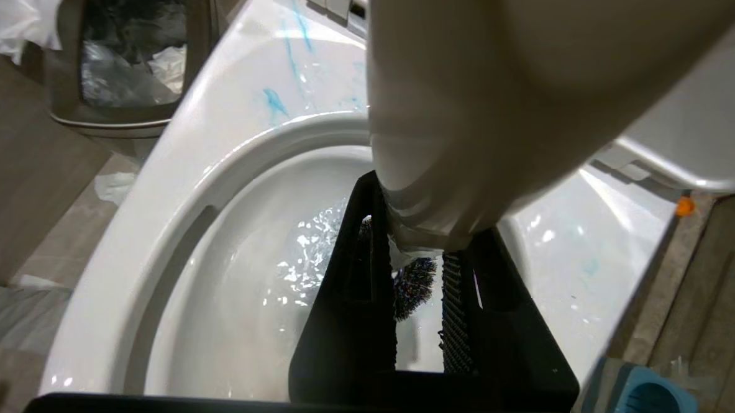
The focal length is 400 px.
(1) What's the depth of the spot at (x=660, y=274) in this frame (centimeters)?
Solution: 68.9 cm
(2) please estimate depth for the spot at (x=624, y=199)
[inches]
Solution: 12.8 in
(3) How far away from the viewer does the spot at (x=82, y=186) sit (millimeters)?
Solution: 713 mm
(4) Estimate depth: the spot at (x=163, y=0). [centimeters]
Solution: 51.3 cm
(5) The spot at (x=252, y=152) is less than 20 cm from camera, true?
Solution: nope
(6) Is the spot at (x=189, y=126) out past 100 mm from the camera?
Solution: yep
